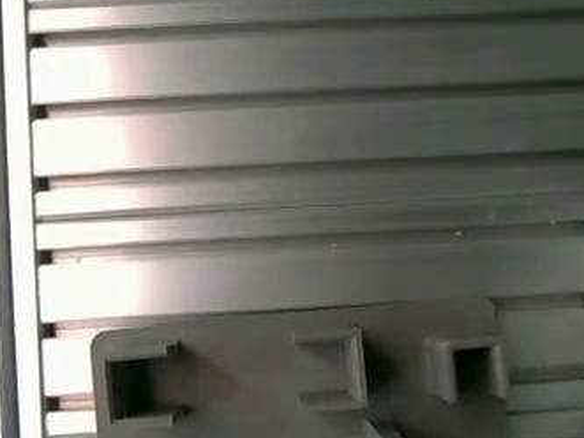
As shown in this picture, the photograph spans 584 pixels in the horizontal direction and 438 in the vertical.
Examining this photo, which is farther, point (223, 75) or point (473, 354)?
point (223, 75)

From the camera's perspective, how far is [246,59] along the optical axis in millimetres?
392

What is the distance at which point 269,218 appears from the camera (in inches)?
15.00

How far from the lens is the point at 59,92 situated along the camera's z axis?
0.388m

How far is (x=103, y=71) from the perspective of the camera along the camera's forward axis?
39.0 cm

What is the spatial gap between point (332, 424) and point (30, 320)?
17.1cm

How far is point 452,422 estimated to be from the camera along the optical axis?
0.365 metres

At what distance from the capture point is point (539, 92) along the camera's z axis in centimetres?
39.4

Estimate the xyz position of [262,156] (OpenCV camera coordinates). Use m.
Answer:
(-0.016, -0.034, 0.385)

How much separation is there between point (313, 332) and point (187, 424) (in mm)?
90

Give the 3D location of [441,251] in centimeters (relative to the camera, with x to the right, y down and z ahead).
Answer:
(8.1, 1.8, 38.1)

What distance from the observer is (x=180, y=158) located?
384 millimetres

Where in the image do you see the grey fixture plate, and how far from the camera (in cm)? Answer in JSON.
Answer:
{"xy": [262, 431], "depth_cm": 36.2}

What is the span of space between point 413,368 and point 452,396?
0.041 metres

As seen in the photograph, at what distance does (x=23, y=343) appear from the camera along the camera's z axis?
37.1 centimetres

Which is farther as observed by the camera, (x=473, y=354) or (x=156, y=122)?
(x=156, y=122)

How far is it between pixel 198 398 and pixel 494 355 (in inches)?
6.04
